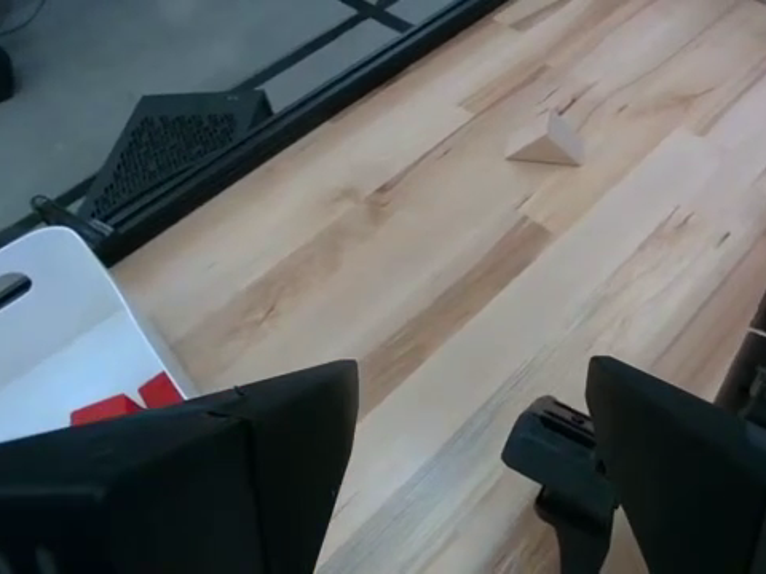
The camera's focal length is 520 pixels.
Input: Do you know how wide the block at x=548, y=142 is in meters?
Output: approx. 0.034 meters
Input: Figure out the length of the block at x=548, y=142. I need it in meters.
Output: approx. 0.049 meters
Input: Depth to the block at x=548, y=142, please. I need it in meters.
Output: approx. 0.379 meters
